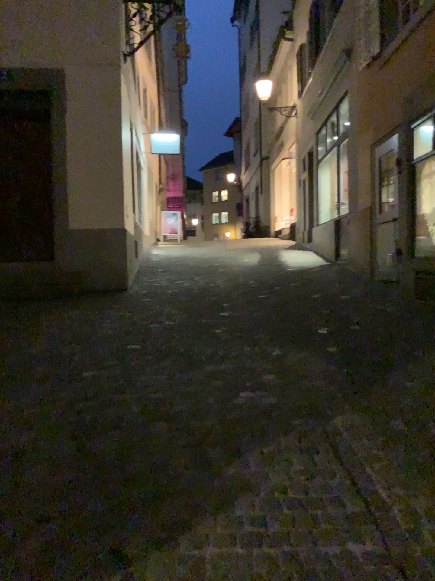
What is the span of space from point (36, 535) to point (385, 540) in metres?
1.34

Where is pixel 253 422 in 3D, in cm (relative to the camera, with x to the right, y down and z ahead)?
(22, 81, 282)

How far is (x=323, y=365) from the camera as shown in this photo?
150 inches

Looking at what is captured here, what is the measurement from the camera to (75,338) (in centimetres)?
435

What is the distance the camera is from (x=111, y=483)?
2182mm

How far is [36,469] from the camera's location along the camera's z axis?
227 centimetres

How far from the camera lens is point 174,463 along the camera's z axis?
7.76 ft

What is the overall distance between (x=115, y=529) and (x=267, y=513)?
0.62m

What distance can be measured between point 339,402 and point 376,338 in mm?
1492

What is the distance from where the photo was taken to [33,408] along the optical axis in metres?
2.92

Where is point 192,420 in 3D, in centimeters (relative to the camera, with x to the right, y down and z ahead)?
(-14, 80, 283)

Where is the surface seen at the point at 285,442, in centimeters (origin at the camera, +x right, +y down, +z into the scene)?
(37, 86, 259)

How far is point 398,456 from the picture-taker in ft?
8.00

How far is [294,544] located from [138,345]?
8.61 ft

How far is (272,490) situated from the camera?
2.15 meters

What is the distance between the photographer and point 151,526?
190 centimetres

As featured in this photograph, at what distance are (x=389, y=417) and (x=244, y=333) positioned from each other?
1.97m
